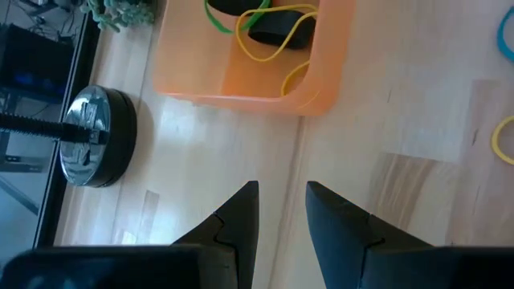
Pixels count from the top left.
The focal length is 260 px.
Prompt: Would the plant be on the right or left hand side of a person looking over the camera's shoulder?
Response: left

Prompt: If I push the plant from its left side, will it move away from the centre or toward the centre of the photo?
Response: toward the centre

